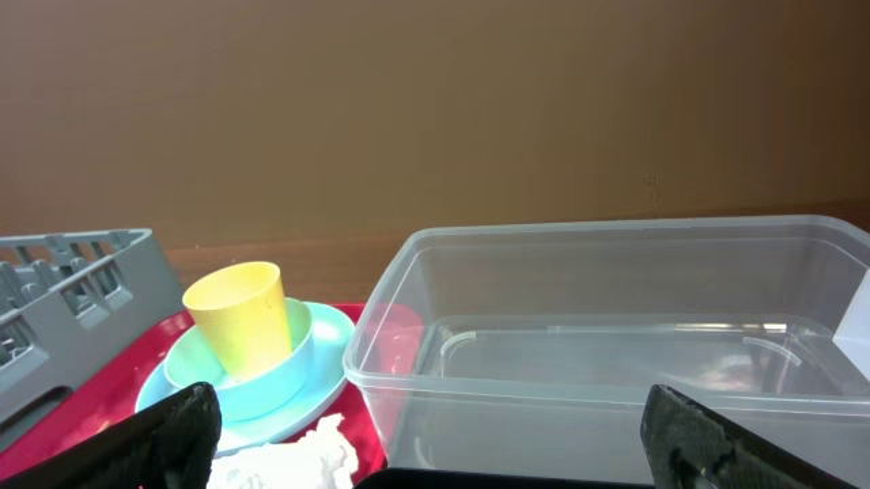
Question: In the direction the gripper is pointing, how far off is the blue plate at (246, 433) in centimetres? Answer in a sentence.
Answer: For the fingertips to be even with the blue plate, the arm must advance 16.1 cm.

Question: In the image from the wrist camera, what shift lines the gripper up on the blue plate in centimetres? Answer in a sentence.
Answer: Pointing the fingers straight at the blue plate calls for a shift of 13.6 cm left and 18.9 cm down.

Question: Relative to my fingertips, how far to the side is the cup at (234, 299) in centimetres? Answer in a sentence.
Answer: Taken left-right from the claw, the cup at (234, 299) is located 16.2 cm left.

Question: How far ahead of your fingertips is the cup at (234, 299), counting only the way the gripper faces in centimetres? Answer in a sentence.
Answer: The remaining forward travel before the fingers are even with the cup at (234, 299) is 23.4 cm.

